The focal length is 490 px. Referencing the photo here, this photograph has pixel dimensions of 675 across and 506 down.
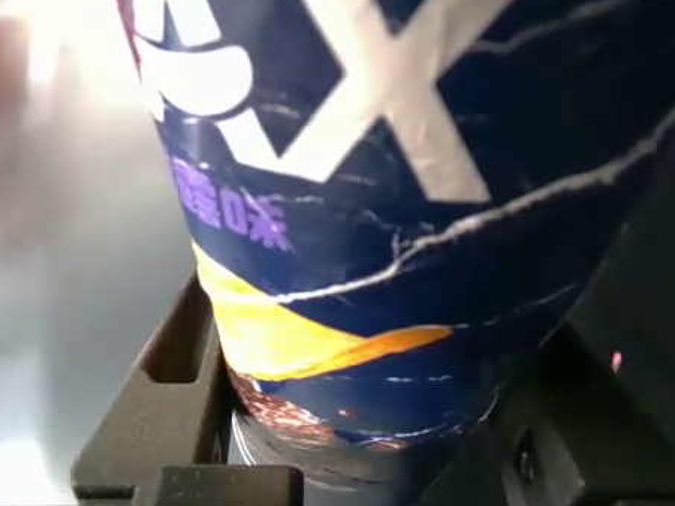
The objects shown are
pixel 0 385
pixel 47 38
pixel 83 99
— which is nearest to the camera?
pixel 0 385

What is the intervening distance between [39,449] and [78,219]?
0.369 ft

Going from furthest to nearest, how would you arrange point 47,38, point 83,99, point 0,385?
point 47,38
point 83,99
point 0,385

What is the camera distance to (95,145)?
27.1 cm

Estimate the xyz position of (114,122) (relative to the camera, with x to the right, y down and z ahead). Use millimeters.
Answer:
(-133, -78, 284)

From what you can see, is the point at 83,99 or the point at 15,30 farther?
the point at 15,30

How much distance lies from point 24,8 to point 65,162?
0.233 m

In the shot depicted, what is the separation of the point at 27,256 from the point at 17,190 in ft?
0.168

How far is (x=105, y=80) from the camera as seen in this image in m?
0.315

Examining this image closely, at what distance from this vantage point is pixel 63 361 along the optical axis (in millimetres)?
187

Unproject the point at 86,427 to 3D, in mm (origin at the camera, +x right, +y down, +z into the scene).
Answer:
(-90, 62, 170)

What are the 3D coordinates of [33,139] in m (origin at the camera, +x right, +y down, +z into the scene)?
(-0.178, -0.066, 0.277)

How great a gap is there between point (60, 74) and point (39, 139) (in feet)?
0.246

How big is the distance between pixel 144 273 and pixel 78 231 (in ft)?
0.156

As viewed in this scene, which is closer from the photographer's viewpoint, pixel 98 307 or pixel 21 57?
pixel 98 307

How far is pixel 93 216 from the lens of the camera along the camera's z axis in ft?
0.772

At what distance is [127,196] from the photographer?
0.799ft

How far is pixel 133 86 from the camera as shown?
1.011 ft

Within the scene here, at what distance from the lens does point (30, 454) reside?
165 millimetres

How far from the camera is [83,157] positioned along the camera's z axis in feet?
0.867

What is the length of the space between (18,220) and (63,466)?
0.133m

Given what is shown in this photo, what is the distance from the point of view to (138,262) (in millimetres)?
216

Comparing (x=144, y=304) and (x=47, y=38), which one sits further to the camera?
(x=47, y=38)
